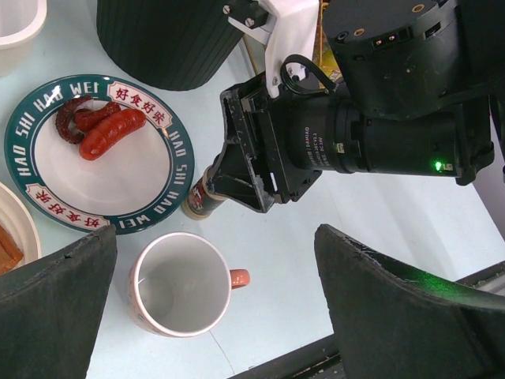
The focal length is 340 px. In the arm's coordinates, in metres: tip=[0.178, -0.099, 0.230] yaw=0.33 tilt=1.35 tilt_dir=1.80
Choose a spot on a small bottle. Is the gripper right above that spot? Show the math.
Small bottle: pixel (200, 203)
Spot straight below the gripper: (123, 303)
Error right in the picture ≈ 0.064 m
Error up in the picture ≈ 0.104 m
Picture right, in the arm's axes = (cos(yaw), sin(yaw)) = (cos(0.33), sin(0.33)) = (0.946, 0.324)
Picture up, in the arm's axes = (-sin(yaw), cos(yaw)) = (-0.324, 0.946)
Move = error right × picture right + error up × picture up = 0.064 × (0.946, 0.324) + 0.104 × (-0.324, 0.946) = (0.027, 0.119) m
Goal = tip + move = (0.178, -0.099) + (0.027, 0.119) = (0.205, 0.020) m
Length of the move = √(0.027² + 0.119²) = 0.122 m
Lined up (within 0.02 m)? 0.122 ≥ 0.02, so no
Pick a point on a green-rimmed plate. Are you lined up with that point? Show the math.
Green-rimmed plate: pixel (124, 189)
Spot straight below the gripper: (123, 303)
Error right in the picture ≈ -0.014 m
Error up in the picture ≈ 0.122 m
Picture right, in the arm's axes = (cos(yaw), sin(yaw)) = (cos(0.33), sin(0.33)) = (0.946, 0.324)
Picture up, in the arm's axes = (-sin(yaw), cos(yaw)) = (-0.324, 0.946)
Move = error right × picture right + error up × picture up = -0.014 × (0.946, 0.324) + 0.122 × (-0.324, 0.946) = (-0.053, 0.111) m
Goal = tip + move = (0.178, -0.099) + (-0.053, 0.111) = (0.125, 0.012) m
Length of the move = √((-0.053)² + 0.111²) = 0.123 m
Lined up (within 0.02 m)? 0.123 ≥ 0.02, so no
